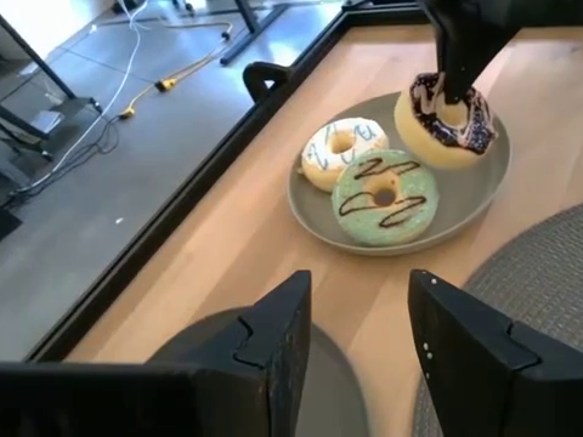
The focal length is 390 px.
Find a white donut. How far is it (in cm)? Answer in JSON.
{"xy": [349, 137], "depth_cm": 37.4}
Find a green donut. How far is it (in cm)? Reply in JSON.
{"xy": [386, 194], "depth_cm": 31.5}
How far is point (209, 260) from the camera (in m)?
0.375
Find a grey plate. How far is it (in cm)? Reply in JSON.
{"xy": [470, 183], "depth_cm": 32.0}
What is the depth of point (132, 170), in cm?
231.4
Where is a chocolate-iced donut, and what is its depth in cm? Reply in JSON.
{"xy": [446, 131], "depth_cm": 29.0}
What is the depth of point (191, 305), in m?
0.347
